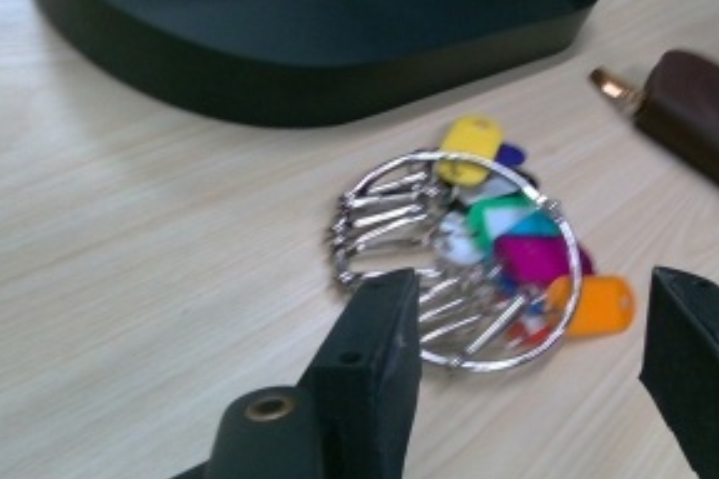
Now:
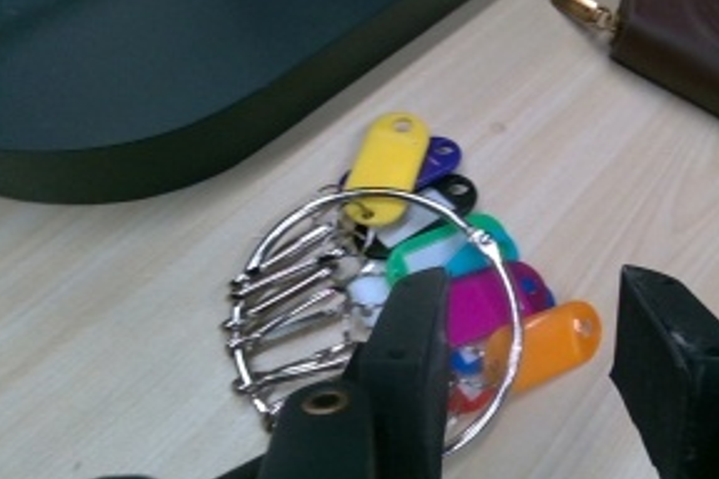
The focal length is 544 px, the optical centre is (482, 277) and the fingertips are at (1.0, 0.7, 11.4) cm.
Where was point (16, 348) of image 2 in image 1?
[146, 208]
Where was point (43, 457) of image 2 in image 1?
[157, 297]
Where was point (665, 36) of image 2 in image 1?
[680, 110]
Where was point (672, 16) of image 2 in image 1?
[686, 98]
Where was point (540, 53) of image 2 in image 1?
[581, 110]
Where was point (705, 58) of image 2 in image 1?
[711, 131]
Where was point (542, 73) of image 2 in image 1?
[583, 123]
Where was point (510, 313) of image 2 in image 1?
[570, 267]
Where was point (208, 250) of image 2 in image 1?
[317, 175]
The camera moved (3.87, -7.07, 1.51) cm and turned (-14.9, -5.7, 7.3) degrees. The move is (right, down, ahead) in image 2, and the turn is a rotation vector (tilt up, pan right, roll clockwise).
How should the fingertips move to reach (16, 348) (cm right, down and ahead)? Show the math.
In image 1: (146, 208)
Lens distortion: small
Corrected for the turn = (146, 208) rotated by (14.9, 5.7, -7.3) degrees = (185, 106)
Disparity in y = 106 - 348 = -242 px
Pixels from centre = 106 - 277 = -171 px
Depth = (focal length * move down - pixels from centre * move ahead) / disparity = (544 * (-7.07) - (-171) * 1.51) / (-242) = (-3846.08 - (-258.21)) / (-242) = -3587.87 / (-242) = 14.8 cm
Right of the camera = (x - centre x) * depth / focal length = (16 - 482) * 14.8 / 544 = -12.7 cm
Down from the camera = (y - centre y) * depth / focal length = (348 - 277) * 14.8 / 544 = 1.9 cm
Offset = (right, down, depth) - fingertips = (-12.7, 1.9, 14.8) - (1.0, 0.7, 11.4) = (-13.7, 1.2, 3.4) cm
Between the fingers? no
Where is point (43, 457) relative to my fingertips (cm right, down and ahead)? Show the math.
In image 1: (157, 297)
Lens distortion: small
Corrected for the turn = (157, 297) rotated by (14.9, 5.7, -7.3) degrees = (219, 193)
Disparity in y = 193 - 457 = -264 px
Pixels from centre = 193 - 277 = -84 px
Depth = (focal length * move down - pixels from centre * move ahead) / disparity = (544 * (-7.07) - (-84) * 1.51) / (-264) = (-3846.08 - (-126.84)) / (-264) = -3719.24 / (-264) = 14.1 cm
Right of the camera = (x - centre x) * depth / focal length = (43 - 482) * 14.1 / 544 = -11.4 cm
Down from the camera = (y - centre y) * depth / focal length = (457 - 277) * 14.1 / 544 = 4.7 cm
Offset = (right, down, depth) - fingertips = (-11.4, 4.7, 14.1) - (1.0, 0.7, 11.4) = (-12.4, 4.0, 2.7) cm
Between the fingers? no
